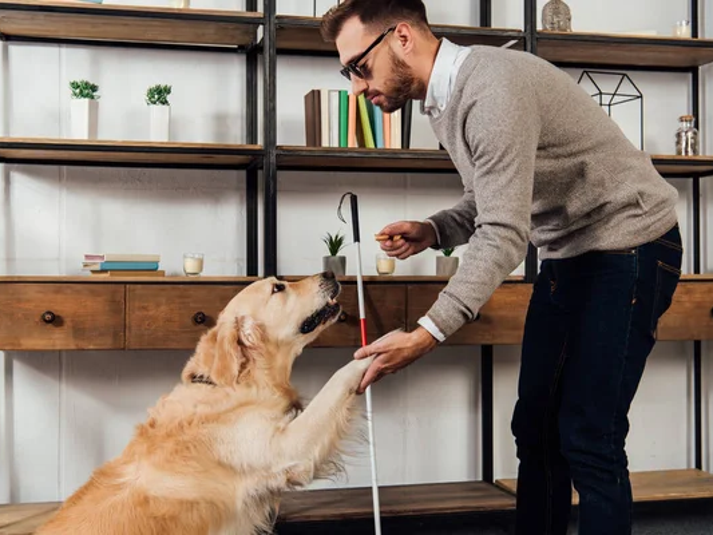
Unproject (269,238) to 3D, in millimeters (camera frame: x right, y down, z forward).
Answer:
(-305, -101, 2978)

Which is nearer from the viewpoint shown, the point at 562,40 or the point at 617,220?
the point at 617,220

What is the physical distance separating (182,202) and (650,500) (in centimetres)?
214

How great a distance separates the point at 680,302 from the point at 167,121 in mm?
1999

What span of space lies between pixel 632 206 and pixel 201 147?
1551 millimetres

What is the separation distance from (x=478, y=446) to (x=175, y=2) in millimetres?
2144

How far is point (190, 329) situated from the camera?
9.16 feet

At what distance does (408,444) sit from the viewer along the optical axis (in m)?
3.56

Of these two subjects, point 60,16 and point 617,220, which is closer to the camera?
point 617,220

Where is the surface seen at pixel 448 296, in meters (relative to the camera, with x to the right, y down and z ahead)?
(0.19, 0.06, 1.74)

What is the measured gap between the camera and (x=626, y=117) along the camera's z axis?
3.68 m

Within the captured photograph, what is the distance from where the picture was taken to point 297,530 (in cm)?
313

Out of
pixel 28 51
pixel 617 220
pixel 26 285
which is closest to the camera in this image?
pixel 617 220

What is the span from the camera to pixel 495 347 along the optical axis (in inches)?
142

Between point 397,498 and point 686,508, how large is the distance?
1259 millimetres

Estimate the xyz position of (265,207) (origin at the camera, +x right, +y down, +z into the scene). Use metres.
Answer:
(-0.32, -0.21, 2.98)

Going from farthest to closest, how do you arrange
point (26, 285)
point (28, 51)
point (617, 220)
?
point (28, 51), point (26, 285), point (617, 220)

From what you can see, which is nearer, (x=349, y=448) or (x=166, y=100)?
(x=349, y=448)

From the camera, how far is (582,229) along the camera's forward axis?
1.95 metres

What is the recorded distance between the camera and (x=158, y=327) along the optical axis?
278 centimetres

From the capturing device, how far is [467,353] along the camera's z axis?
3.60m

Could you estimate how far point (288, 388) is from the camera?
7.48 feet

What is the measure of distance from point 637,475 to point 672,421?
0.35 metres
